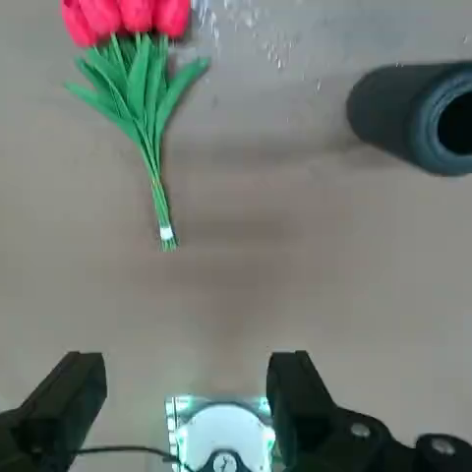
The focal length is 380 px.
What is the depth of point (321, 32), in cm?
45.0
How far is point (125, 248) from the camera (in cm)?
57.7
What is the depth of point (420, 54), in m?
0.455
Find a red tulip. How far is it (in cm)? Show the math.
Position in the image: (177, 15)
Edges: (155, 16), (188, 19)
Size in pixels = √((188 - 155)² + (19 - 16)²) = 33 px
Real size ≈ 3.7 cm
Depth = focal length × real size / size in pixels = 380 × 3.7 / 33 = 42.6 cm
